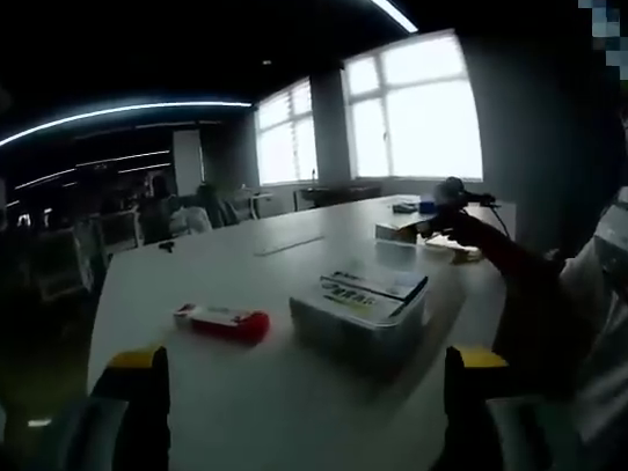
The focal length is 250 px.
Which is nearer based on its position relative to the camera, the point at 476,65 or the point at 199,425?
the point at 199,425

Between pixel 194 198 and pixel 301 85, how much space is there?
123.23 inches

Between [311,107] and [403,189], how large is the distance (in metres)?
2.04

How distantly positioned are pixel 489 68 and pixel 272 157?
4006mm

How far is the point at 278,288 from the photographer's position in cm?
44.9

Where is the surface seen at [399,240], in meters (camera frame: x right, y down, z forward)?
(0.231, 0.012, 0.641)

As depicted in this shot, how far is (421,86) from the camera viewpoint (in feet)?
7.28

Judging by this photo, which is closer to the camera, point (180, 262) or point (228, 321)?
point (228, 321)

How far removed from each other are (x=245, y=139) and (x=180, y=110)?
5.507 feet

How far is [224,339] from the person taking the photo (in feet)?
0.96

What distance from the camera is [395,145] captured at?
2.71m

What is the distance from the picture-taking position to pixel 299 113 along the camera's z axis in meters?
3.82

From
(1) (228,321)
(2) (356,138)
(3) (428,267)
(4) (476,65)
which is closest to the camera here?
(1) (228,321)

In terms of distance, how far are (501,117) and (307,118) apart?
9.565 ft

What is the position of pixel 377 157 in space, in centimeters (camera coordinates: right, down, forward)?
(81.3, -99.9, 298.2)

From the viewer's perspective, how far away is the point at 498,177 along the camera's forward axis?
183.4 centimetres

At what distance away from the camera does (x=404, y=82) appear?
2.34 m

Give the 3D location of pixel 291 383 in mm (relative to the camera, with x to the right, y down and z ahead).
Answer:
(-22, 149, 214)

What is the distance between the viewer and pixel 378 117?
9.175 ft

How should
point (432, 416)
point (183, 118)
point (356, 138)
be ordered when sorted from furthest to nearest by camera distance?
point (183, 118) → point (356, 138) → point (432, 416)

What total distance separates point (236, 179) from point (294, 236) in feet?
16.94

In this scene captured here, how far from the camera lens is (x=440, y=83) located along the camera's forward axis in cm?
202.9

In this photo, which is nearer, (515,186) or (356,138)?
(515,186)
